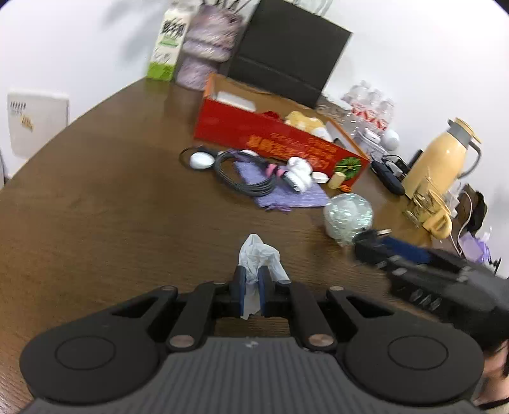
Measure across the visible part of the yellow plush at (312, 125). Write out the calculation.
Real size ≈ 10.2 cm
Endpoints: (287, 115), (328, 132)
Size in pixels = √((328 − 287)² + (132 − 115)²) = 44 px
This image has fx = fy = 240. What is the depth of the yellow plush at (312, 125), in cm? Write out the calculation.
Distance from the camera = focal length × real size ÷ size in pixels = 240 × 10.2 ÷ 44 = 55.6 cm
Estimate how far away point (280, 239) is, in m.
0.262
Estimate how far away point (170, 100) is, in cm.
44.9
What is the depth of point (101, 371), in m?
0.039
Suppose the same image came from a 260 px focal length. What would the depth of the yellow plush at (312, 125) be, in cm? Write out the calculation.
Distance from the camera = focal length × real size ÷ size in pixels = 260 × 10.2 ÷ 44 = 60.3 cm
